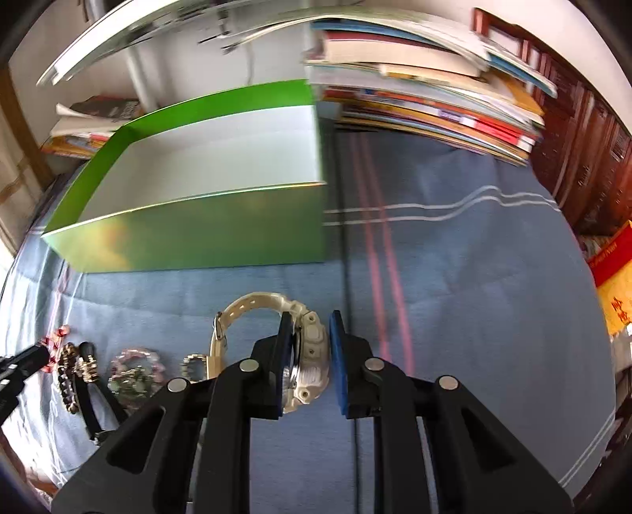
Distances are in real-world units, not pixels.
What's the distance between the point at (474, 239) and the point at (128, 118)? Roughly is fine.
~23 inches
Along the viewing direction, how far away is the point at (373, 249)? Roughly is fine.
~7 inches
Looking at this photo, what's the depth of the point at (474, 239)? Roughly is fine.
~7 inches
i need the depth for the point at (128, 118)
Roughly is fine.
~12 inches
